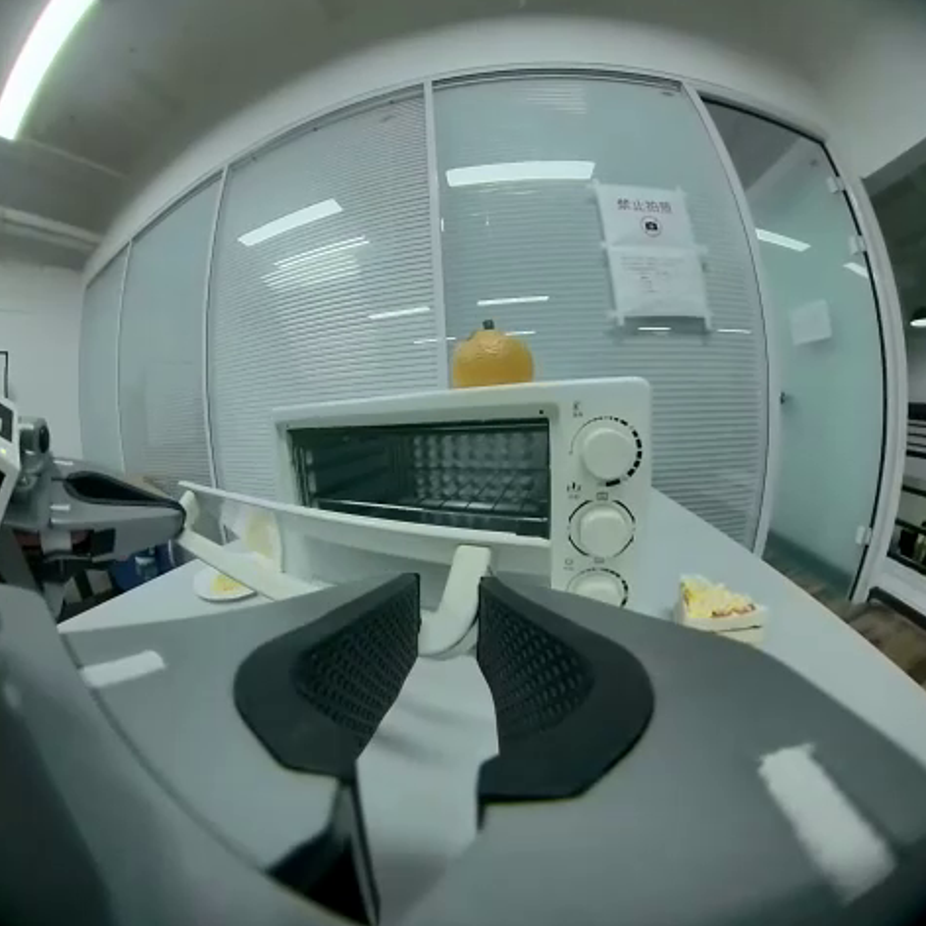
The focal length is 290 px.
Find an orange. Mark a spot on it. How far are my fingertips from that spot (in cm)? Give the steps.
Where the fingertips would meet: pixel (428, 574), depth ~ 10.7 cm
Orange: pixel (491, 356), depth ~ 30.8 cm
Forward = object depth - fingertip depth = 30.8 - 10.7 = 20.1 cm
Right of the fingertips ~ 5.4 cm
Down from the fingertips ~ -13.8 cm
Straight-line distance = sqrt(forward**2 + right**2 + down**2) = sqrt(20.1**2 + 5.4**2 + (-13.8)**2) = 25.0 cm
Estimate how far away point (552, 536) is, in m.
0.231
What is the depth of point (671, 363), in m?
0.743
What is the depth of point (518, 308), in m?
0.820
